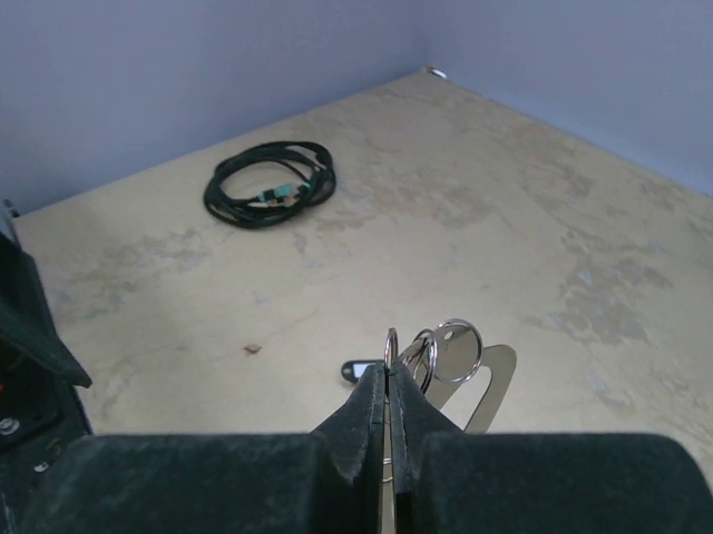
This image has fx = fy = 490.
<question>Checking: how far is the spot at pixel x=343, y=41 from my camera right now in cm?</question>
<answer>83.1 centimeters, roughly.</answer>
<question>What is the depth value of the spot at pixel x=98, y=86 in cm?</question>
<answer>65.6 centimeters, roughly.</answer>
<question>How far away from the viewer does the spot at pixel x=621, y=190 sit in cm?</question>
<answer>60.3 centimeters, roughly.</answer>
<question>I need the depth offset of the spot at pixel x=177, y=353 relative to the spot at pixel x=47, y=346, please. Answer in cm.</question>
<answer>The gap is 31.5 centimeters.</answer>
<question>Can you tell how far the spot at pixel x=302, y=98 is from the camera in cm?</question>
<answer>The spot at pixel x=302, y=98 sits about 84.0 centimeters away.</answer>
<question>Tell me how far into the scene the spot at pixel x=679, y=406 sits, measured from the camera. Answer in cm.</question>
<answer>Somewhere near 38.1 centimeters.</answer>
